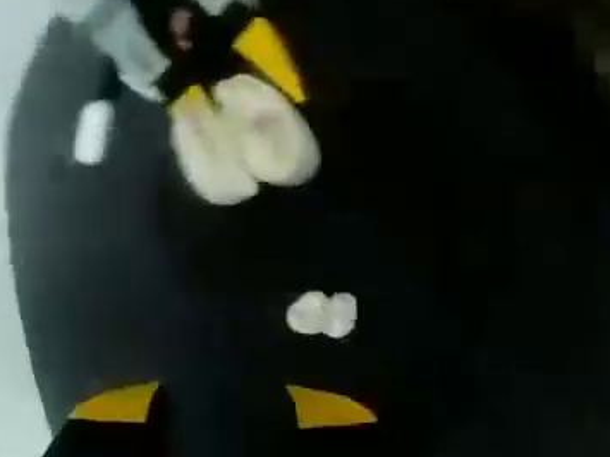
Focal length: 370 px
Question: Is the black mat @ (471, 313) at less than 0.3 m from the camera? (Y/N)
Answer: Y.

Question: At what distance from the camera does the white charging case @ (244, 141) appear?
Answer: That's 15.3 cm.

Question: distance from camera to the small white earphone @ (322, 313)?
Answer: 16.7 cm from the camera.

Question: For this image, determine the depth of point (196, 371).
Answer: About 21.4 cm.

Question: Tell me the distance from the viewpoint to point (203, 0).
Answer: Roughly 16.5 cm.

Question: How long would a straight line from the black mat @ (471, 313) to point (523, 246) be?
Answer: Straight line: 3.3 cm.

